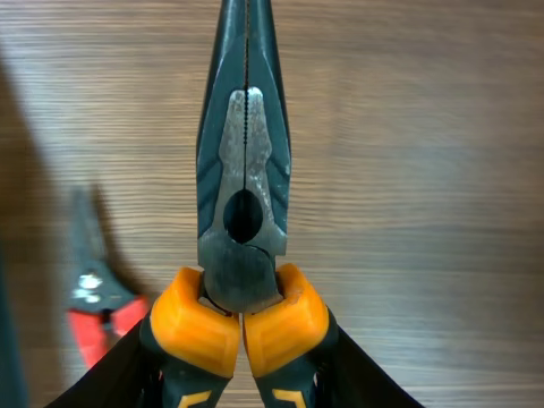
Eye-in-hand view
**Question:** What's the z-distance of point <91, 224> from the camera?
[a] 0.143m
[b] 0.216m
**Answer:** [b]

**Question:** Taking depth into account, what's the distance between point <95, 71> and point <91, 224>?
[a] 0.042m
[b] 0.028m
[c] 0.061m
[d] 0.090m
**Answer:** [d]

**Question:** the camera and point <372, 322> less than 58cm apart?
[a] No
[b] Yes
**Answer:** [b]

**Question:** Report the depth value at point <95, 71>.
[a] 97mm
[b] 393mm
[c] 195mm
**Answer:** [c]

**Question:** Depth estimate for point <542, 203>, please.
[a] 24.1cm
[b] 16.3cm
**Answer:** [a]

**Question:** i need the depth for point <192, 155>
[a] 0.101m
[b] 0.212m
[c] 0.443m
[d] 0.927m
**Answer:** [b]

